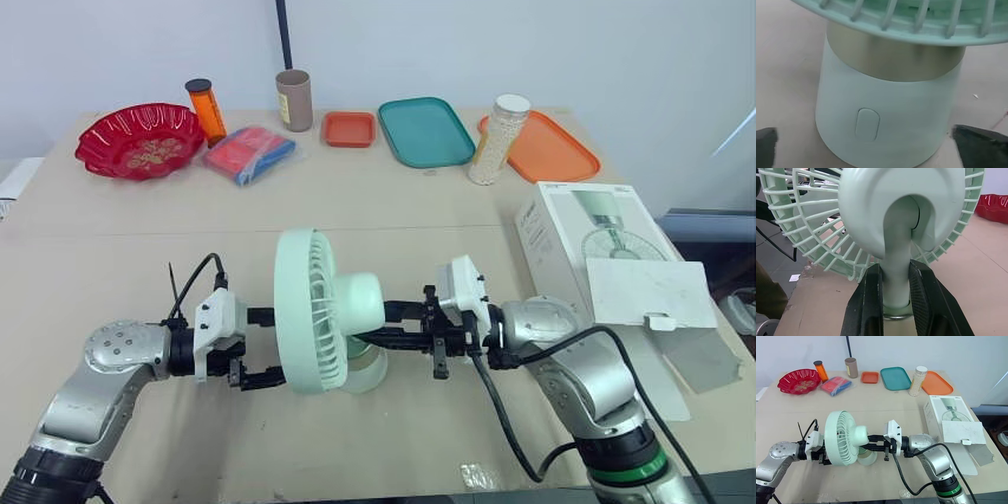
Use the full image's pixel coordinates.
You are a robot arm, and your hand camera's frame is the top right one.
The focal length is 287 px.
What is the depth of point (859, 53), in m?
0.115
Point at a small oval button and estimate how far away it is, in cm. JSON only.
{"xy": [867, 124], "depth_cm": 13.3}
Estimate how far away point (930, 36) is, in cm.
8.0
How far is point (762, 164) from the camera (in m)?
0.085
